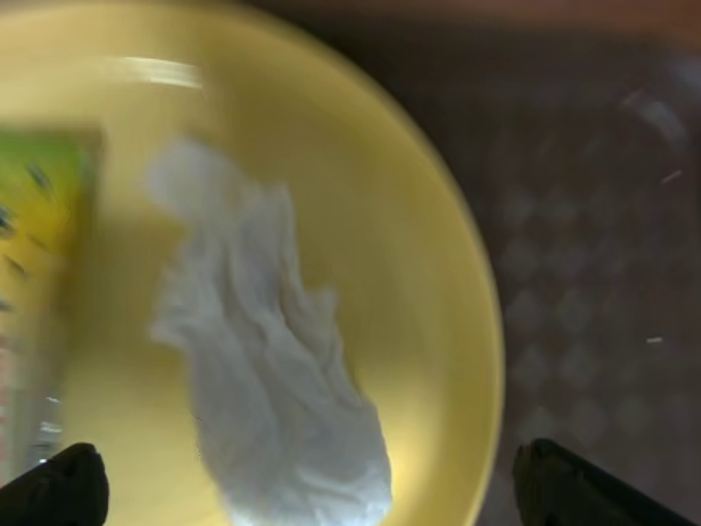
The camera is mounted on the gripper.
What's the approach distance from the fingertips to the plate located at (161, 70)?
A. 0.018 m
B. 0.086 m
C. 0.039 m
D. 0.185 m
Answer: B
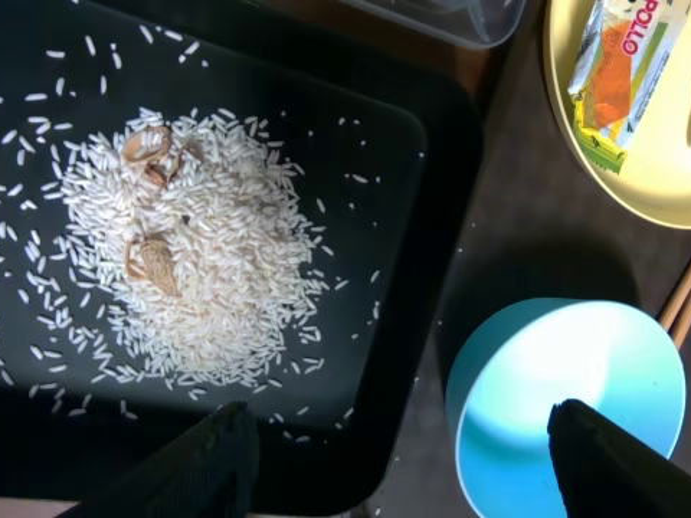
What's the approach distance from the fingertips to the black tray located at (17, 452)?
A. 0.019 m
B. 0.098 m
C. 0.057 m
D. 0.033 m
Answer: C
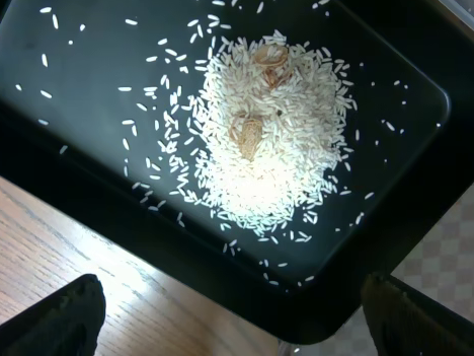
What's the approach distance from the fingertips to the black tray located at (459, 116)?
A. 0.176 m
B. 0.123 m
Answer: B
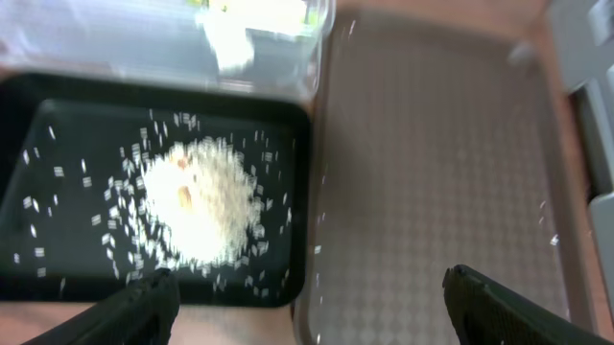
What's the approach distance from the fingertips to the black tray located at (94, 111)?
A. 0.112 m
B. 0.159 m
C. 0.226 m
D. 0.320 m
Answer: C
